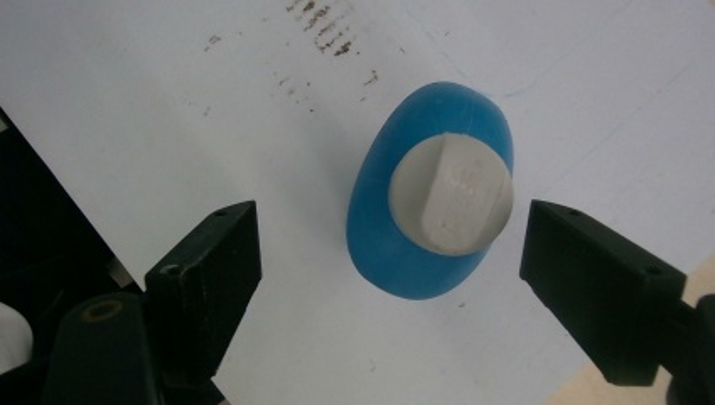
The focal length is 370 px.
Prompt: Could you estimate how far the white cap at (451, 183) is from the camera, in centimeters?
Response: 9.4 cm.

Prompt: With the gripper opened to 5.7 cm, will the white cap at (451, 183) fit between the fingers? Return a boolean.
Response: True

